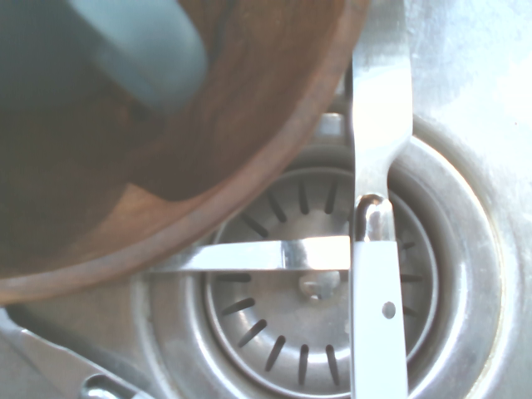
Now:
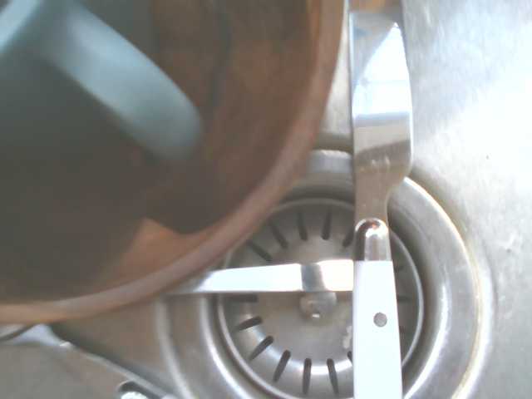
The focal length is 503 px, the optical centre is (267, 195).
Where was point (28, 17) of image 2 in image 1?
out of view
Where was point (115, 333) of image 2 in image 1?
[83, 318]
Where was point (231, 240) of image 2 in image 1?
[232, 208]
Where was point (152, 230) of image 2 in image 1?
[131, 198]
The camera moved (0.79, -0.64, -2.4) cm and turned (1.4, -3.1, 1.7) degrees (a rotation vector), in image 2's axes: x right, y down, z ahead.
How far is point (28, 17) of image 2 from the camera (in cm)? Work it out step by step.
Match in image 1: out of view, so can't triangulate
Depth ≈ 9.4 cm
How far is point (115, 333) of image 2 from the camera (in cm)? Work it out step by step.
Match in image 1: (83, 318)
Lens distortion: small
Corrected for the turn = (83, 318) rotated by (-1.4, 3.1, -1.7) degrees = (116, 334)
Shift in x = 116 − 115 = 1 px, too small to triangulate
Depth ≈ 18.7 cm
